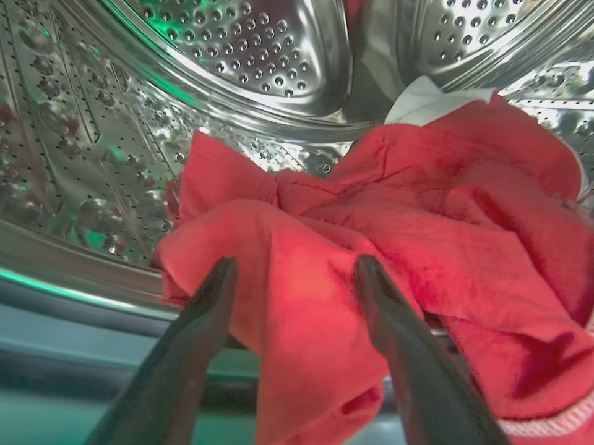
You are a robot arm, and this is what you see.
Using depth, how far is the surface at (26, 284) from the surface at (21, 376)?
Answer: Approximately 3.1 cm.
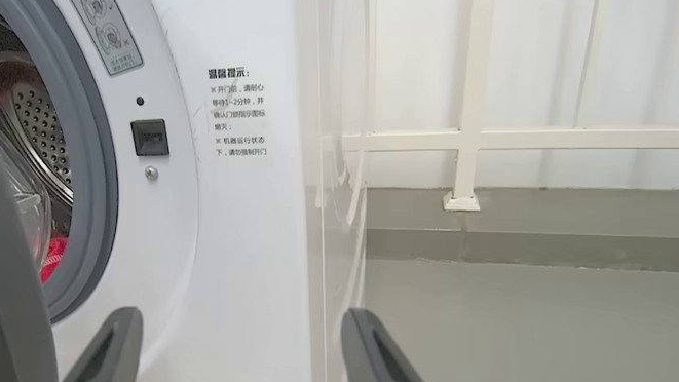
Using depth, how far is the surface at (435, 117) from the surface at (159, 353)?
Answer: Approximately 107.6 cm.
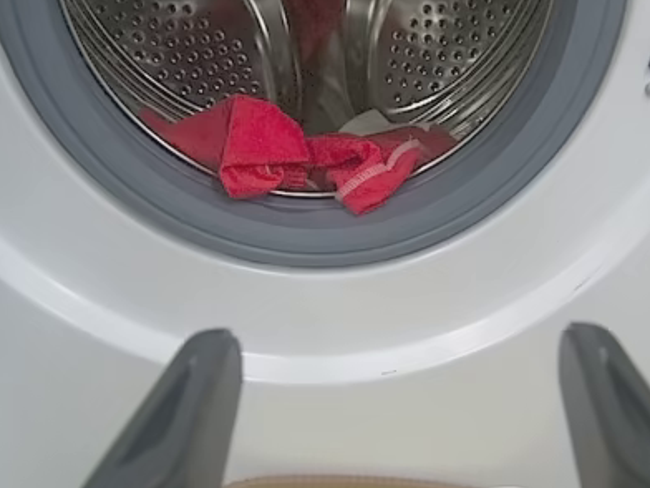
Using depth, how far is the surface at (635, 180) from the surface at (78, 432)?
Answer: Approximately 40.5 cm.
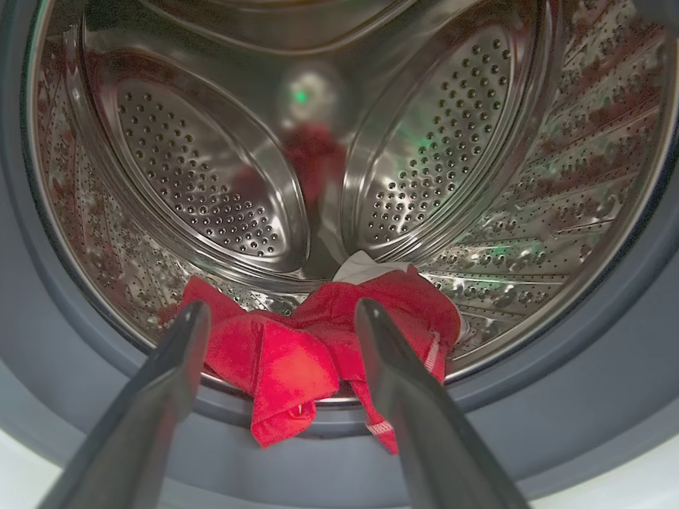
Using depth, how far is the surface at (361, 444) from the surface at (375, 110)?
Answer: Approximately 32.9 cm.
